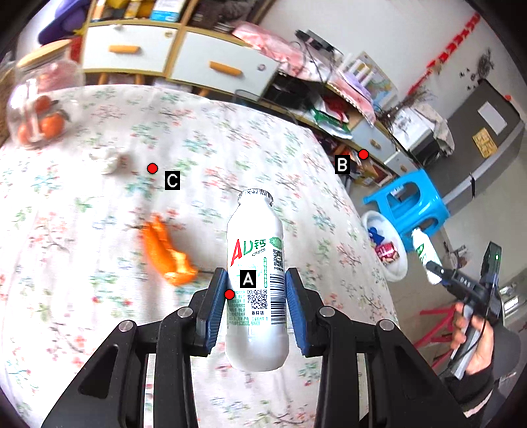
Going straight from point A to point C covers eighteen centimetres.
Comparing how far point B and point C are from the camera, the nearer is point C.
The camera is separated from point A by eleven centimetres.
